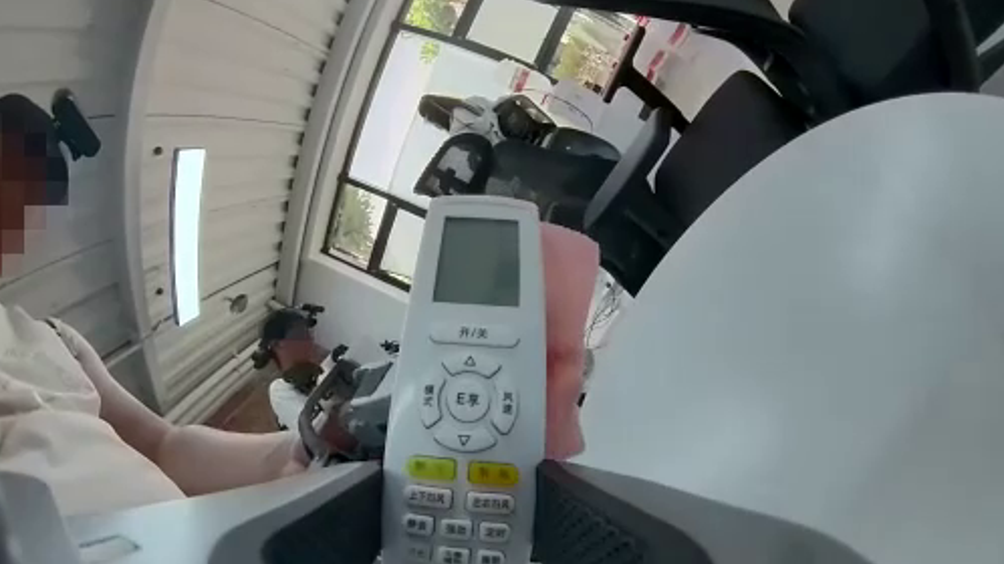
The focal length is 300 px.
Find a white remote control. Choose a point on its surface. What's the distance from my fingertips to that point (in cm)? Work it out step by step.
Where the fingertips would meet: at (444, 460), depth: about 10.7 cm
White remote control: at (468, 409), depth: about 9.3 cm
Forward = object depth - fingertip depth = 9.3 - 10.7 = -1.4 cm
Right of the fingertips: about 0.9 cm
Down from the fingertips: about -2.4 cm
Total distance = sqrt(forward^2 + right^2 + down^2) = sqrt((-1.4)^2 + 0.9^2 + (-2.4)^2) = 2.9 cm
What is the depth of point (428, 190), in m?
0.90
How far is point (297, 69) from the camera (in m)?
1.94
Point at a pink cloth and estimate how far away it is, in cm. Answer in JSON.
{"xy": [571, 256], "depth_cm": 11.7}
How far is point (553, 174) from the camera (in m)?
0.89
